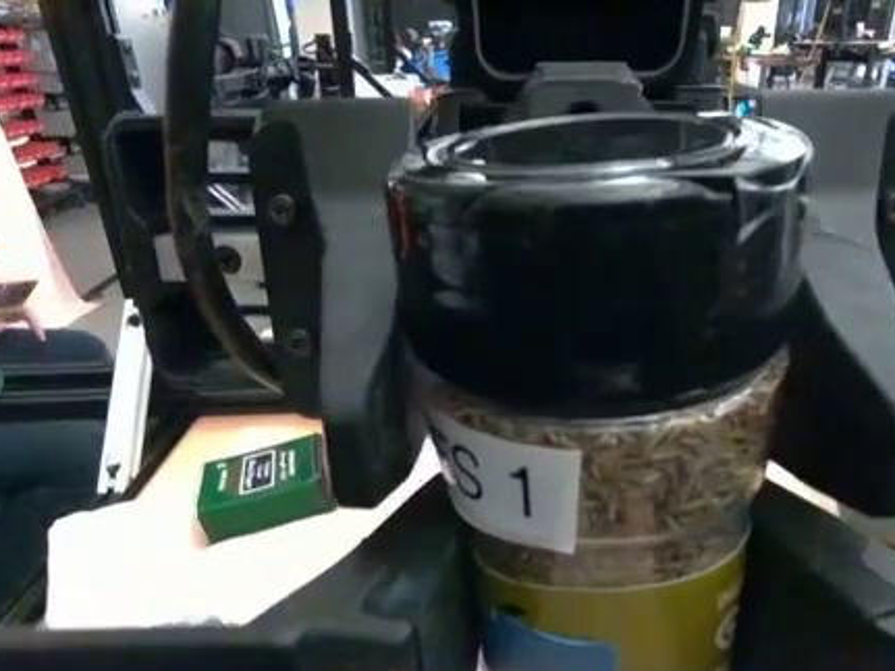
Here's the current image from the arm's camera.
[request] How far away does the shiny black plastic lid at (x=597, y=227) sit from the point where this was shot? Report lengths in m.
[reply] Estimated at 0.056m.
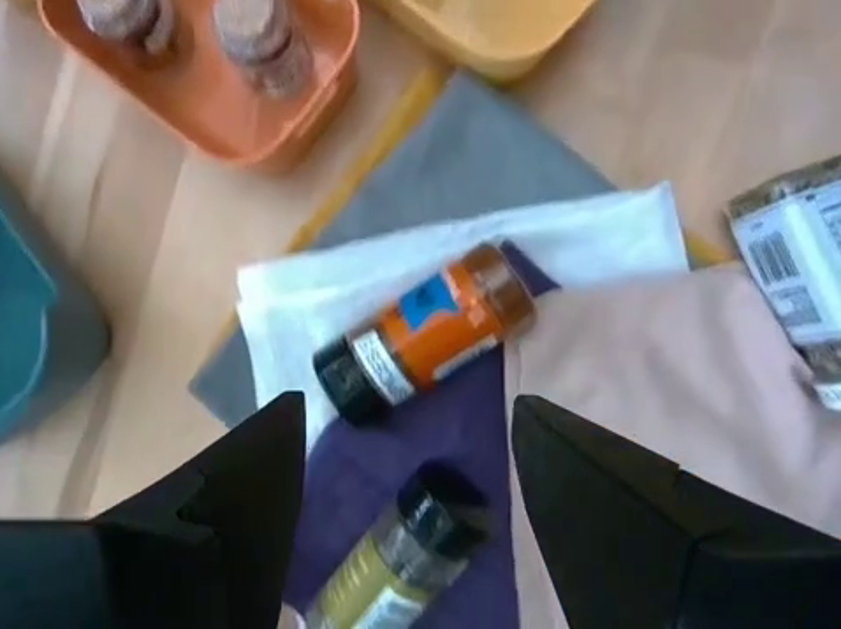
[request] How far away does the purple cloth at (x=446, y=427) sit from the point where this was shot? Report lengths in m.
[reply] Estimated at 0.289m.
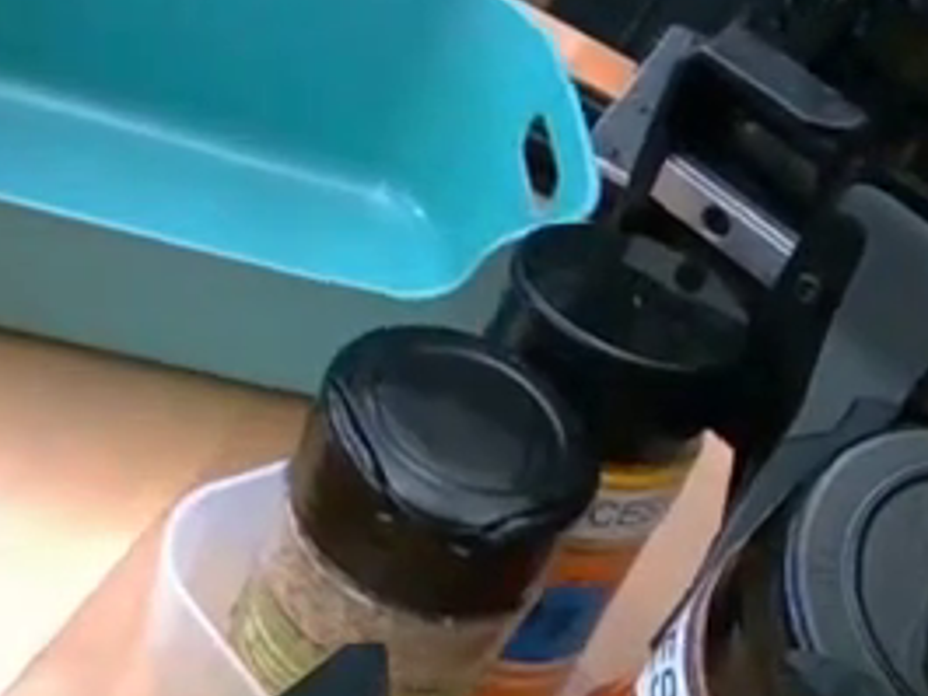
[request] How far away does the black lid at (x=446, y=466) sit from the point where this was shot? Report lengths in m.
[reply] Estimated at 0.161m.
